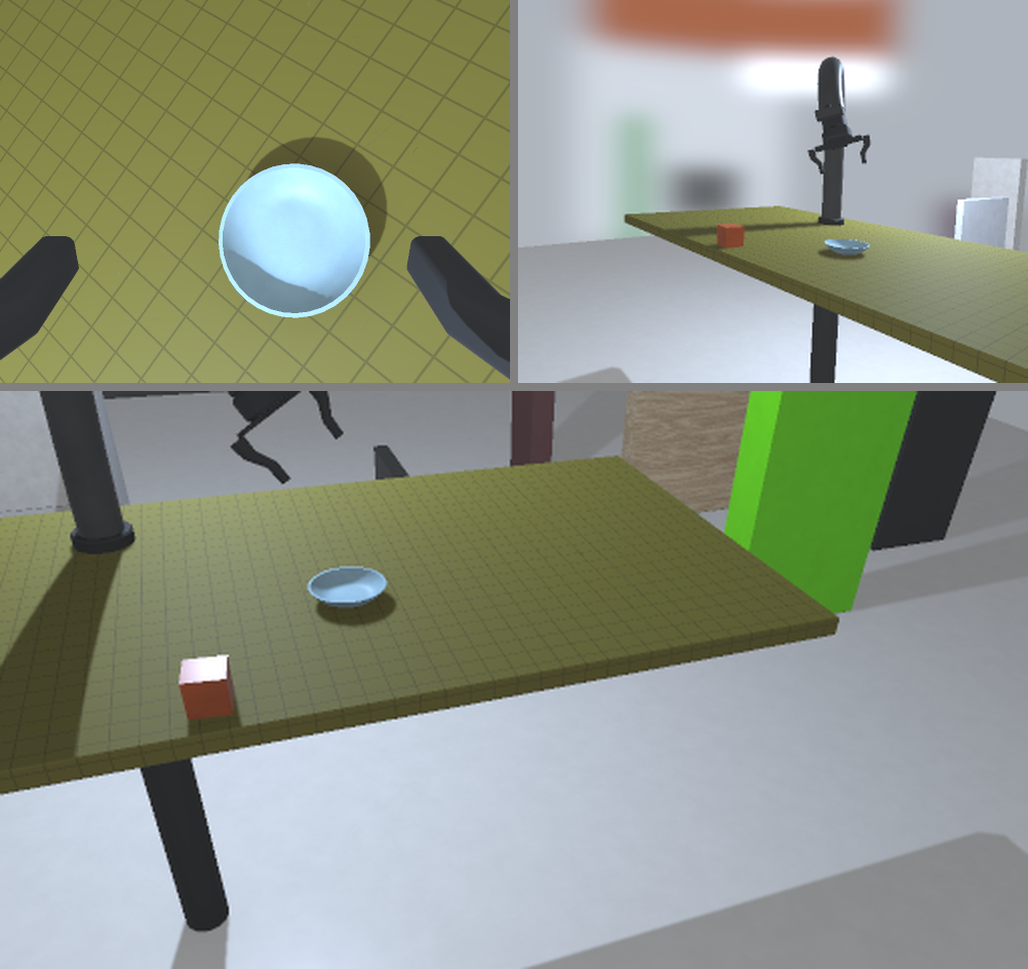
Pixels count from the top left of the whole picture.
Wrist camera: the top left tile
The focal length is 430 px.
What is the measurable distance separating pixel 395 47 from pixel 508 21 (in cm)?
7.7

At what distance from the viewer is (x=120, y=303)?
35.3 centimetres

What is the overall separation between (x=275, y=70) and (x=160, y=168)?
0.127 metres

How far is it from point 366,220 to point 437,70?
0.125 m

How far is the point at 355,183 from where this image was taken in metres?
0.317

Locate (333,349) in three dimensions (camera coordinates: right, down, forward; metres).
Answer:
(0.055, 0.111, 0.303)

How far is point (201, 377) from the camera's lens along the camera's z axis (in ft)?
1.065

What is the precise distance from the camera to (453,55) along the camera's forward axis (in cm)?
31.4

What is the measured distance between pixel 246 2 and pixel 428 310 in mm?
283

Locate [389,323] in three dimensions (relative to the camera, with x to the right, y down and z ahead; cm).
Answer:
(9.2, 9.1, 29.6)

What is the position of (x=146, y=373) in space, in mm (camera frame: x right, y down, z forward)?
(-86, 144, 337)

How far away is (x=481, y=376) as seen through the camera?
10.89 inches

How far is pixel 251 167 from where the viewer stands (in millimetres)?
342

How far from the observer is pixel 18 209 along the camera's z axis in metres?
0.398

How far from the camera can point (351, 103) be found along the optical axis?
1.077ft

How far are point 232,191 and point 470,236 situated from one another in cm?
17.3

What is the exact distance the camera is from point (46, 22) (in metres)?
0.427
